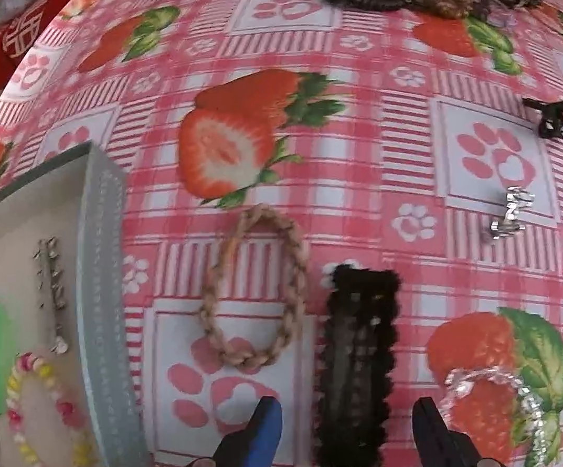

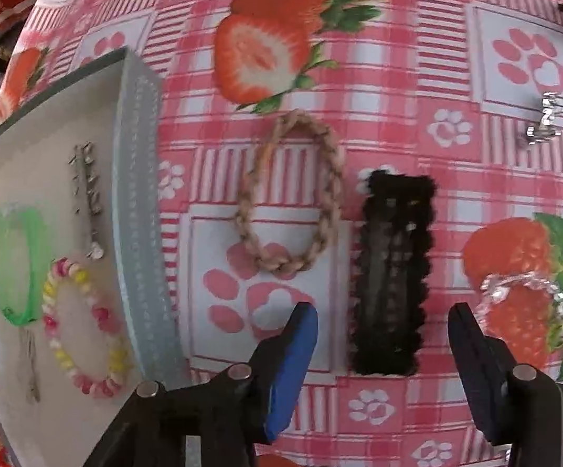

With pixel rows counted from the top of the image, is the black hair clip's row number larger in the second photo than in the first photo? no
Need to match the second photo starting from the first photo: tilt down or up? down
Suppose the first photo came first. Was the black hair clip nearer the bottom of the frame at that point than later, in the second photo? yes
